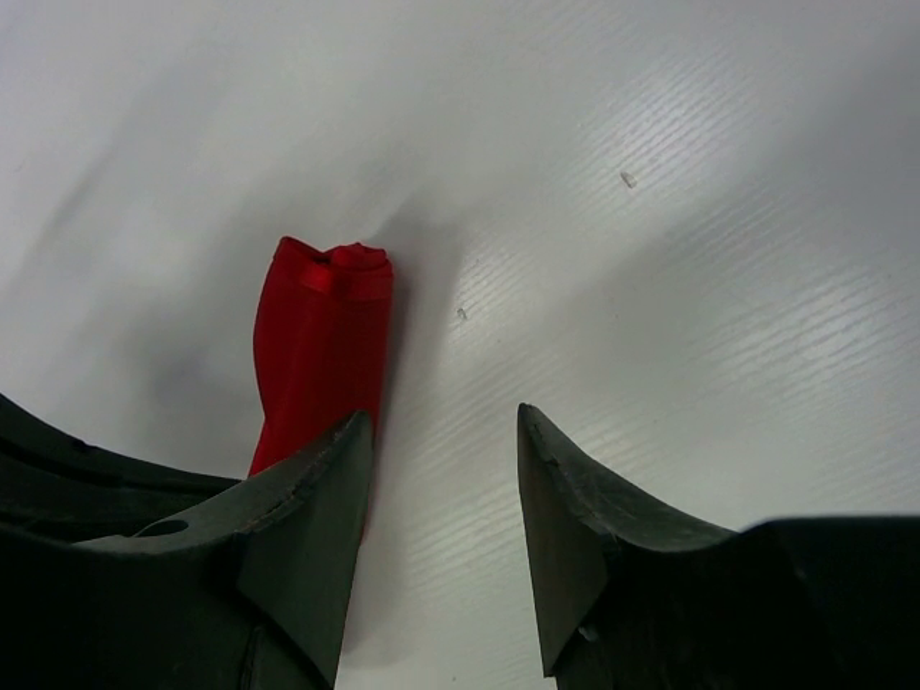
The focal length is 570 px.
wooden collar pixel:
not in the image
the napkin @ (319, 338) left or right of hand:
left
